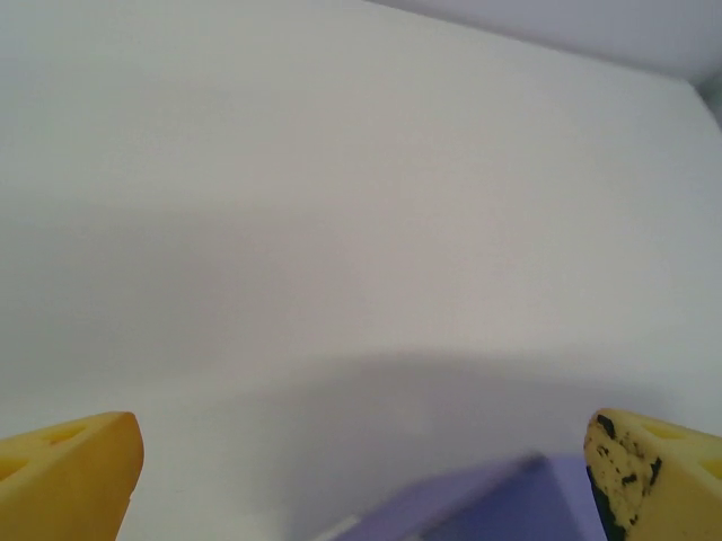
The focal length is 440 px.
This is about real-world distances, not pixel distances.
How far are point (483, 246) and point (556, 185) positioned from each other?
0.131 metres

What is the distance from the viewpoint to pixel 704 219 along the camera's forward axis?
1.628 ft

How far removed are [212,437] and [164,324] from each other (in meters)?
0.066

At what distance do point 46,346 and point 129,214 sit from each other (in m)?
0.085

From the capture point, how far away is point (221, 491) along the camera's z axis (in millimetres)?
214

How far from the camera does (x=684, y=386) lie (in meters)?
0.365

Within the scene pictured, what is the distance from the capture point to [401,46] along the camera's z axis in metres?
0.429

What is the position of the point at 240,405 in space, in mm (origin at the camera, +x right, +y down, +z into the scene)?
(-62, 72, 235)

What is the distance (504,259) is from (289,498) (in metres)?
0.236

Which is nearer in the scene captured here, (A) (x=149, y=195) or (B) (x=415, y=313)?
(A) (x=149, y=195)

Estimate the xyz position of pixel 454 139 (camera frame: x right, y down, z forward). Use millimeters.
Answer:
(87, -118, 397)

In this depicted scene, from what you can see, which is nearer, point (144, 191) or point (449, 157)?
point (144, 191)

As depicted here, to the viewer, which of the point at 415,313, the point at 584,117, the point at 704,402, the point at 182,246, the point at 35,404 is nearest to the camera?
the point at 35,404

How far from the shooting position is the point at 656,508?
73mm

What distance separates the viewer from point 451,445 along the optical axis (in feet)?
0.880

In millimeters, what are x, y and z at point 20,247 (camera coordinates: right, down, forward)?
(-176, -12, 229)

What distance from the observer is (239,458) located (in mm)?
224

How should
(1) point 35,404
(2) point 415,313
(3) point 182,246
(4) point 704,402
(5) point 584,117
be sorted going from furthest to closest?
(5) point 584,117 → (4) point 704,402 → (2) point 415,313 → (3) point 182,246 → (1) point 35,404

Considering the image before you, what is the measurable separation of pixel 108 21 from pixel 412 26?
28.2 centimetres

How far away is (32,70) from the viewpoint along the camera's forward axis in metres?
0.276

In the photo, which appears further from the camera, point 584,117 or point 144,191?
point 584,117

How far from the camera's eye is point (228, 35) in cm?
35.2

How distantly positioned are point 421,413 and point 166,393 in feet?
0.480
